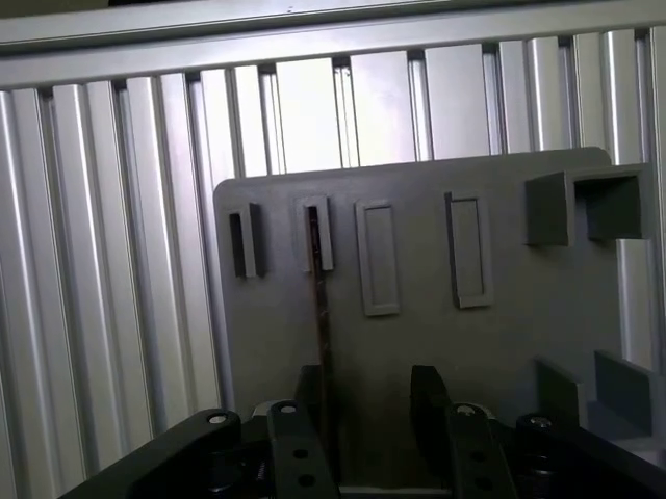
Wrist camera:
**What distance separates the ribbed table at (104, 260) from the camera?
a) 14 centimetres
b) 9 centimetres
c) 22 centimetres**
c)

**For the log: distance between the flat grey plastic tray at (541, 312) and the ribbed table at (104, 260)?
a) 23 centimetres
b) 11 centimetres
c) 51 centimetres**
a)

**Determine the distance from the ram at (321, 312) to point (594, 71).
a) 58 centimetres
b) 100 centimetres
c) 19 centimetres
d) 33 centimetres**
c)

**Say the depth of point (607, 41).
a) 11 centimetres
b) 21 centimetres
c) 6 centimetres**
b)

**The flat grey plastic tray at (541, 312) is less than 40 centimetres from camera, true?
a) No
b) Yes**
b)

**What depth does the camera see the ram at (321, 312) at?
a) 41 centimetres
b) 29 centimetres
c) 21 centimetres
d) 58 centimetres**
c)

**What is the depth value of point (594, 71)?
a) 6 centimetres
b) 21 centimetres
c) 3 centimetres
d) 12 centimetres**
b)

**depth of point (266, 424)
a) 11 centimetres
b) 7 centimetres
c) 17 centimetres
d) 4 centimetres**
a)

